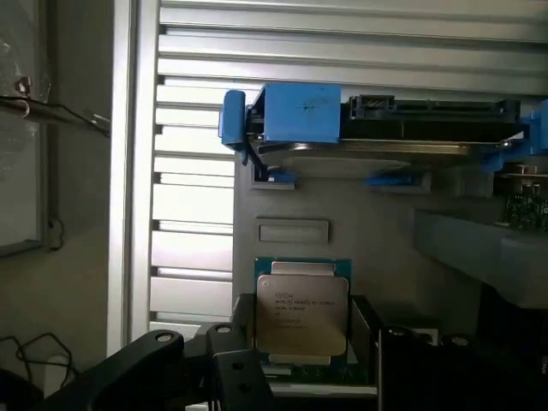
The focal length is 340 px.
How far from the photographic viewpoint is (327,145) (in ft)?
0.39

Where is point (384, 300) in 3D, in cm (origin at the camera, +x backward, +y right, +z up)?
(-27.1, 9.0, -7.3)

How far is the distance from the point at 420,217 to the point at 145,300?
0.23 meters

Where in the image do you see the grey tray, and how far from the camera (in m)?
(384, 213), 0.266 m

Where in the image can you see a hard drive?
(410, 128)

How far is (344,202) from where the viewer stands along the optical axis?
0.27 m

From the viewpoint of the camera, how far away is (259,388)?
7.3 centimetres

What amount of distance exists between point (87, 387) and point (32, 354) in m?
1.44

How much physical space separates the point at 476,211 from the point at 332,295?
0.18 meters

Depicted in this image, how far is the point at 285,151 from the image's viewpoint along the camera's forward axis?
0.13 metres

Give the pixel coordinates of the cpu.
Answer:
(300, 306)

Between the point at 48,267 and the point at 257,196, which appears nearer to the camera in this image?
the point at 257,196

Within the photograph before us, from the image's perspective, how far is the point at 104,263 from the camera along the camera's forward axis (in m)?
1.12

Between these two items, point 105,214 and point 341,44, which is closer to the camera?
point 341,44

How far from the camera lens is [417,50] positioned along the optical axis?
10.40 inches

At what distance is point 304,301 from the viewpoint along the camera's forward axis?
14.2 centimetres

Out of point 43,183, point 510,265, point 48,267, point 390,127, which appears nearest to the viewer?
point 390,127

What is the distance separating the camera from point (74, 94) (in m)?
1.06

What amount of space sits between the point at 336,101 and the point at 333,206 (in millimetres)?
160

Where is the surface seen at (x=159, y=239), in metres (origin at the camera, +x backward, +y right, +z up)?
(-0.282, -0.095, -0.025)

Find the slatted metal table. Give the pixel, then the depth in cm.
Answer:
(193, 206), 27.9 cm
